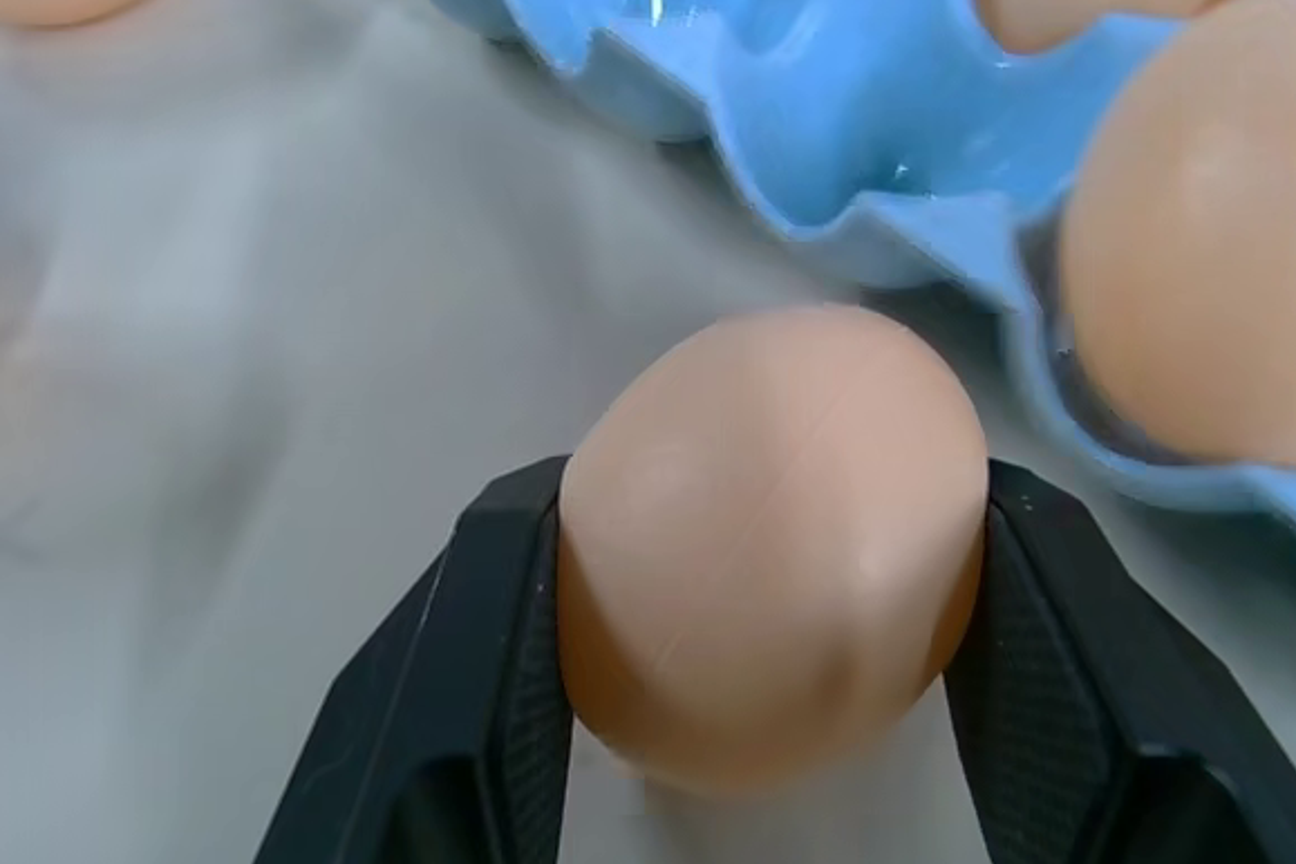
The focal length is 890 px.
- Edge to edge, how wide is the egg at (773, 504)?
- 3.6 centimetres
- camera to the egg at (773, 504) distance pls
- 7.1 centimetres
